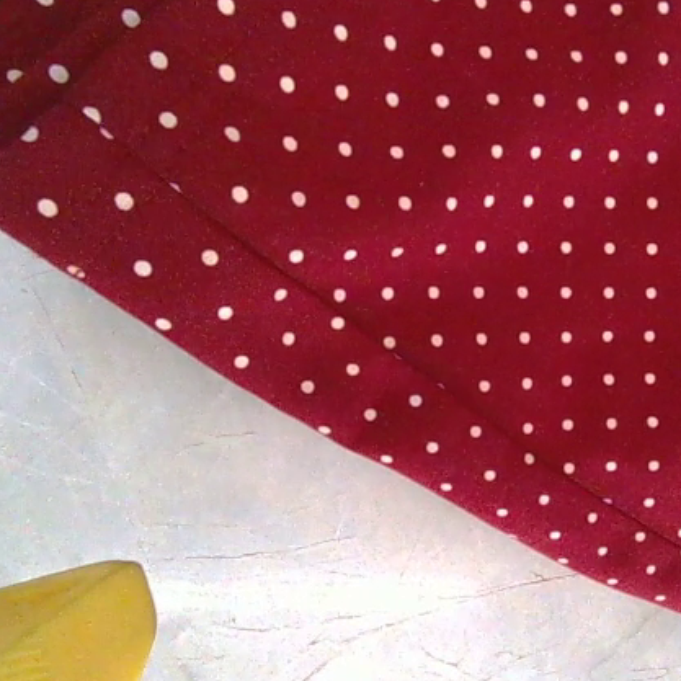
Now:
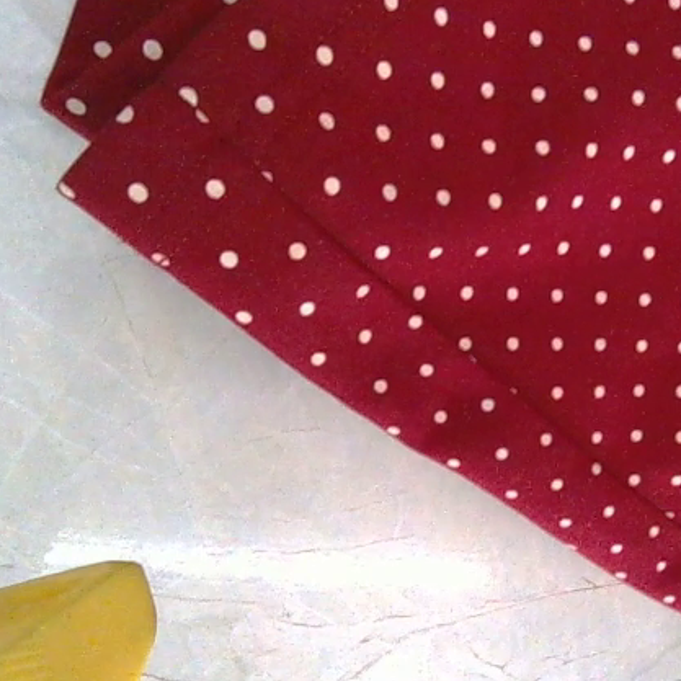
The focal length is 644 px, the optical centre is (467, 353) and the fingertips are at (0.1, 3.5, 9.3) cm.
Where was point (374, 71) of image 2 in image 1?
[277, 85]
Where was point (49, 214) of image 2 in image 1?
out of view
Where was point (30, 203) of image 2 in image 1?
out of view
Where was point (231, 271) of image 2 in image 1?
[146, 280]
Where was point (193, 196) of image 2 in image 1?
[103, 209]
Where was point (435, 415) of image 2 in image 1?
[364, 413]
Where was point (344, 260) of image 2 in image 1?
[258, 265]
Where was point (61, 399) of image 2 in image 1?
out of view
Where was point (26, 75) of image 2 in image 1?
out of view
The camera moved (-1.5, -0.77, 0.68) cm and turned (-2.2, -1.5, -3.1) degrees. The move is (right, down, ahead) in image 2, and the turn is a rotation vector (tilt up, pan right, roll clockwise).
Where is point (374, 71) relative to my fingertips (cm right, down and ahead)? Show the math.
In image 1: (277, 85)
Lens distortion: small
Without the rotation = (277, 85) rotated by (2.2, 1.5, 3.1) degrees = (308, 48)
Shift in x = 308 - 374 = -66 px
Pixels from centre = 308 - 467 = -159 px
Depth = (focal length * move right - pixels from centre * move ahead) / shift = (644 * (-1.5) - (-159) * 0.68) / (-66) = (-966 - (-108.12)) / (-66) = -857.88 / (-66) = 13.0 cm
Right of the camera = (x - centre x) * depth / focal length = (374 - 467) * 13.0 / 644 = -1.9 cm
Down from the camera = (y - centre y) * depth / focal length = (71 - 353) * 13.0 / 644 = -5.7 cm
Offset = (right, down, depth) - fingertips = (-1.9, -5.7, 13.0) - (0.1, 3.5, 9.3) = (-2.0, -9.2, 3.7) cm
If I closed now, would that point be between the fingertips? no
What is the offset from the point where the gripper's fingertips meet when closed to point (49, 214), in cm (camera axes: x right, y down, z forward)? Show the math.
In image 1: out of view, so can't triangulate
Depth ~ 12.9 cm
Right of the camera = (x - centre x) * depth / focal length = (49 - 467) * 12.9 / 644 = -8.4 cm
Down from the camera = (y - centre y) * depth / focal length = (214 - 353) * 12.9 / 644 = -2.8 cm
Offset = (right, down, depth) - fingertips = (-8.4, -2.8, 12.9) - (0.1, 3.5, 9.3) = (-8.5, -6.3, 3.6) cm
If I closed now, would that point be between the fingertips? no
